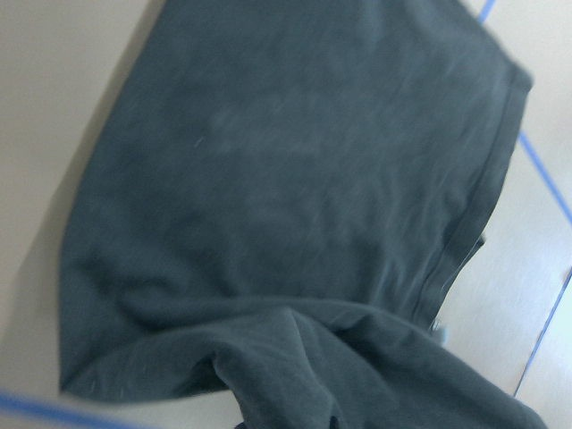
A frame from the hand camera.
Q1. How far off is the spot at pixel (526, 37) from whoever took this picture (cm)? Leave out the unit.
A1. 42.0

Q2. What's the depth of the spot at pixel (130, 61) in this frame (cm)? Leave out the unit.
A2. 23.5

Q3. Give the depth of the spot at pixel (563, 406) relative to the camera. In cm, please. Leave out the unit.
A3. 67.6

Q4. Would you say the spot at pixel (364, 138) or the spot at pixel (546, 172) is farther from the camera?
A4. spot at pixel (546, 172)

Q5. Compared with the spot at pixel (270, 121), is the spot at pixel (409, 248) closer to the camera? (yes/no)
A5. No.

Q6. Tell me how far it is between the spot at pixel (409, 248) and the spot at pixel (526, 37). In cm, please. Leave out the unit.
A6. 25.1

